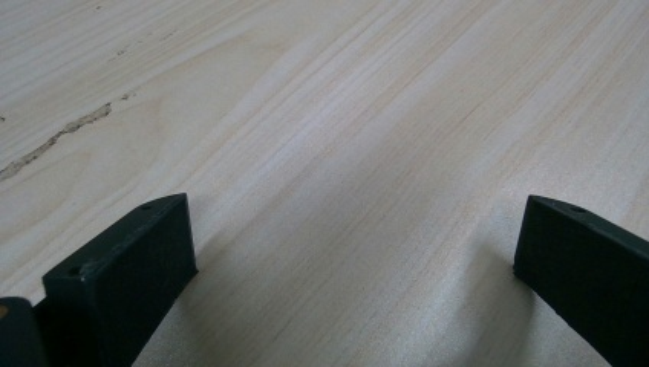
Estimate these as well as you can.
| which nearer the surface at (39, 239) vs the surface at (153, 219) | The surface at (153, 219). |
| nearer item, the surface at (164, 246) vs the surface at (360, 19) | The surface at (164, 246). |
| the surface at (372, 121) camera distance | 12.2 centimetres. |
